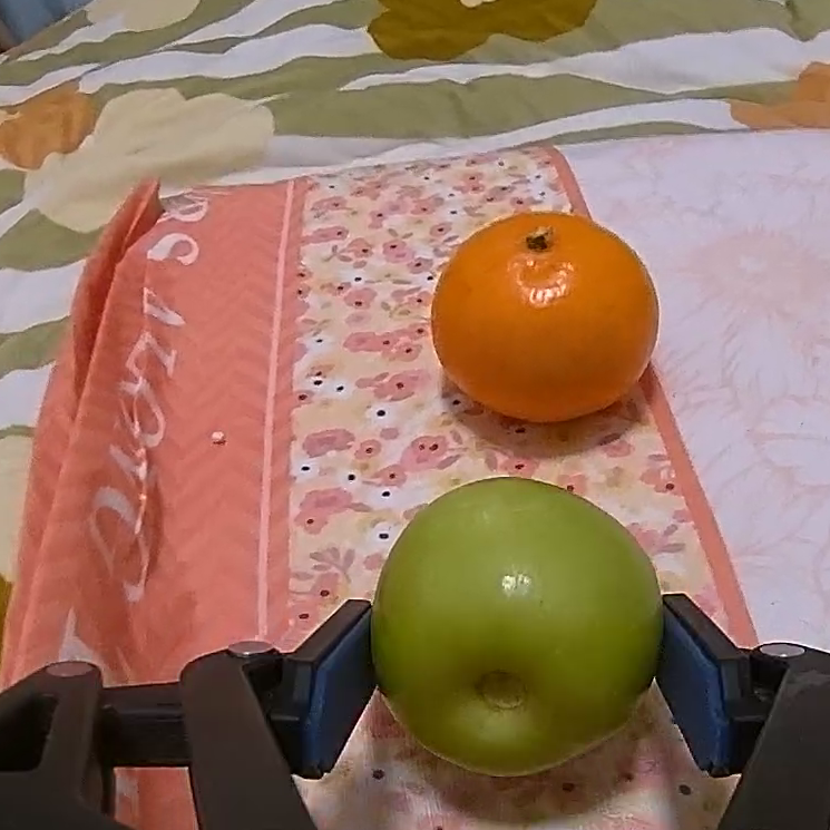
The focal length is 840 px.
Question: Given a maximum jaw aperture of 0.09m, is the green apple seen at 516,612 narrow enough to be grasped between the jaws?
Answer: yes

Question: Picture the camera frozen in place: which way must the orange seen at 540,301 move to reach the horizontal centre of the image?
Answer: left

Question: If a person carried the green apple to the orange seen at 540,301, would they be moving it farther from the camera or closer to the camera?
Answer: farther

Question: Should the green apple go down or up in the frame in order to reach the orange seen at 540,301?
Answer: up

